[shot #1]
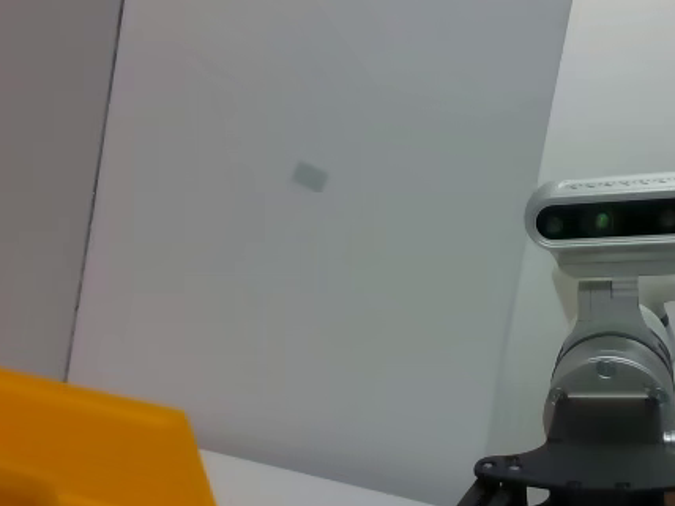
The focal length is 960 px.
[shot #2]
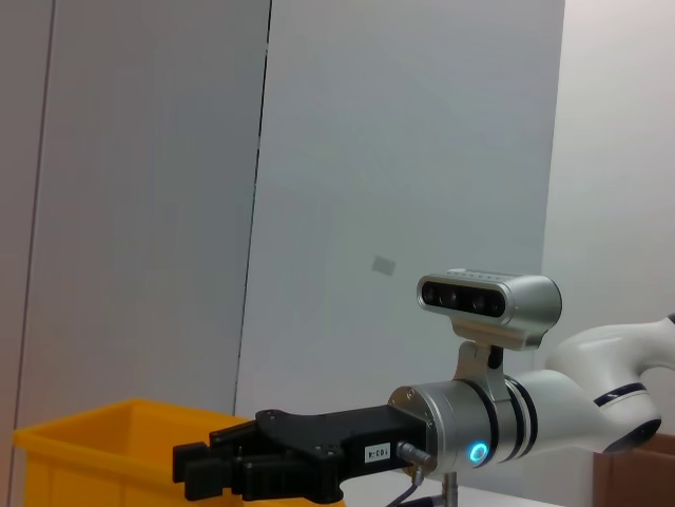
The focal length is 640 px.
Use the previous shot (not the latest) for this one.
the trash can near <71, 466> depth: 0.54 m
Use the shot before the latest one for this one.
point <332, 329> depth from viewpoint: 0.88 m
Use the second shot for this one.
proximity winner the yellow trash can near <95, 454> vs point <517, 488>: the yellow trash can near <95, 454>
